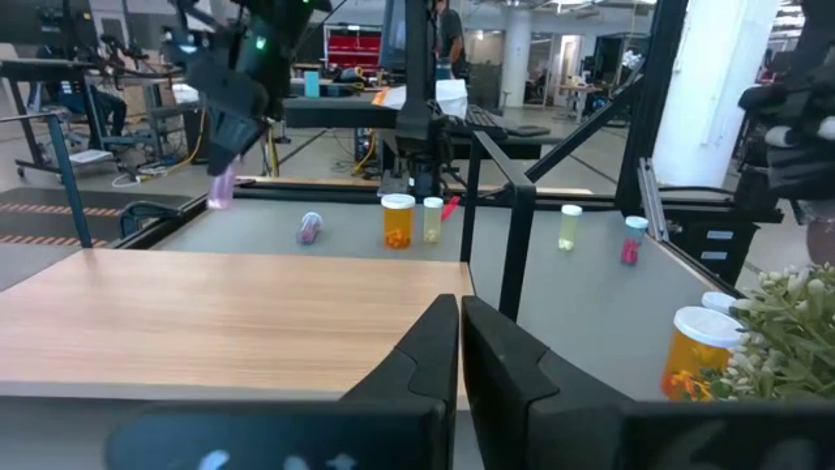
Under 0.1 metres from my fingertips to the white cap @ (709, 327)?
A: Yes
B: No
B

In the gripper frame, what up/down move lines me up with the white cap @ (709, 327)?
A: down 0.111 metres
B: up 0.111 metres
A

